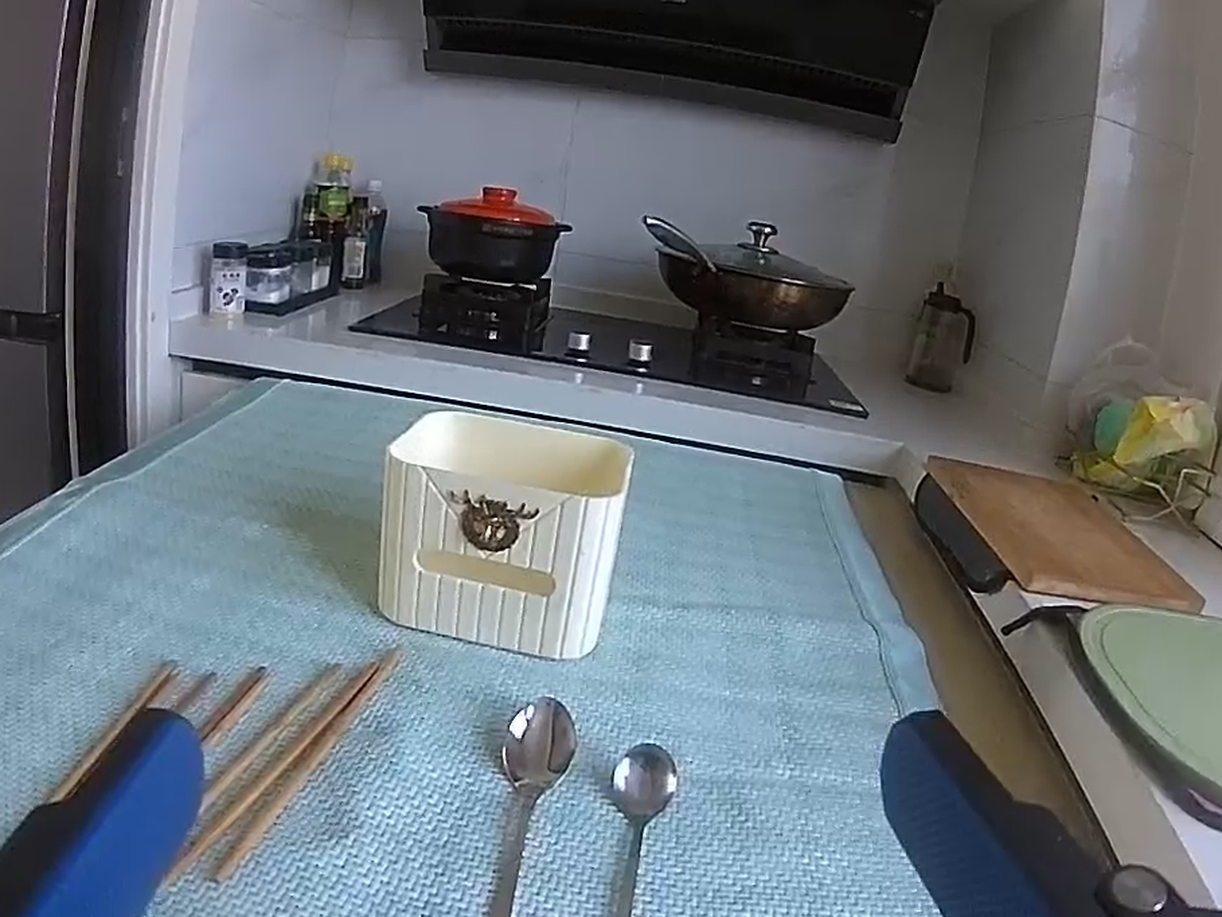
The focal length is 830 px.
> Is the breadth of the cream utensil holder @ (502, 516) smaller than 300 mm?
yes
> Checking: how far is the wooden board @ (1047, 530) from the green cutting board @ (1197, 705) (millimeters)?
300
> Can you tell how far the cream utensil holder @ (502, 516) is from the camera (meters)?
0.532
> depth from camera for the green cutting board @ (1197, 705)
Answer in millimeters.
418
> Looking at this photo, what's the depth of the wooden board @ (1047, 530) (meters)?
0.696
